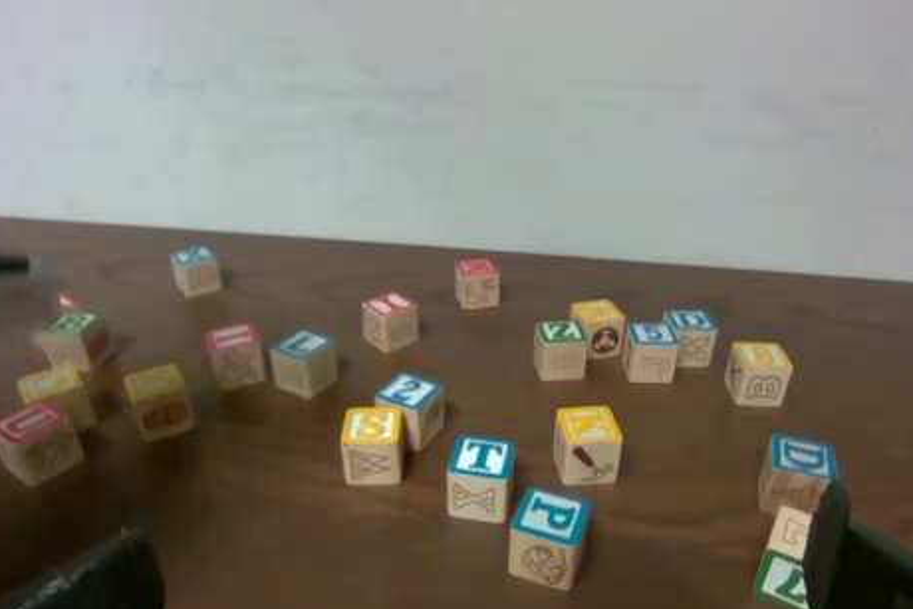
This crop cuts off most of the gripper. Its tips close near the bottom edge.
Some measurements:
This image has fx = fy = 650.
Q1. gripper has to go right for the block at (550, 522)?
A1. Yes.

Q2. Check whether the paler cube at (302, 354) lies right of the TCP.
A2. No.

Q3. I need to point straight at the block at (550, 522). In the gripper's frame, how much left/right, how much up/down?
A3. Right by 3.0 cm and down by 11.2 cm.

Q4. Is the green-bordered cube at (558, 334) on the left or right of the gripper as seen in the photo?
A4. Right.

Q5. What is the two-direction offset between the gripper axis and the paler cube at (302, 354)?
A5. Left by 11.2 cm and down by 9.4 cm.

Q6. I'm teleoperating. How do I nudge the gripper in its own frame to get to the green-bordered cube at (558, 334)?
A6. Right by 4.9 cm, down by 9.2 cm and forward by 31.8 cm.

